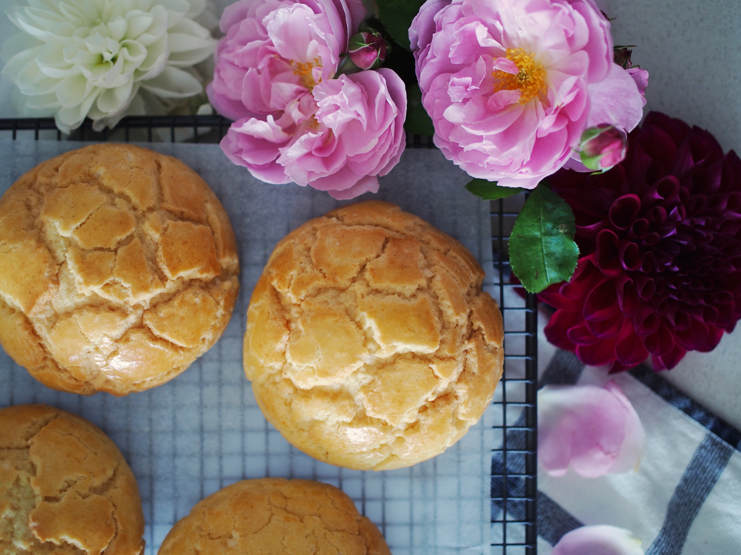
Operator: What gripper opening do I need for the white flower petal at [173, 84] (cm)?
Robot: 1.3 cm.
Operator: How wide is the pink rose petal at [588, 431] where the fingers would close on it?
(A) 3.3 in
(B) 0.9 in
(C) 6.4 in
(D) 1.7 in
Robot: (D)
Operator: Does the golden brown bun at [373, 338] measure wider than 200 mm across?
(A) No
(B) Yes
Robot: (A)
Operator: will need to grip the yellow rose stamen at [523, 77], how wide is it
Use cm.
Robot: 1.7 cm.
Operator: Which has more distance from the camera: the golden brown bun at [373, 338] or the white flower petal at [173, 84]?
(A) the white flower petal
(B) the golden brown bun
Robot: (A)
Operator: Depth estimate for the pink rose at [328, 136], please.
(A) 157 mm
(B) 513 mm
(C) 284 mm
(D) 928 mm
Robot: (C)
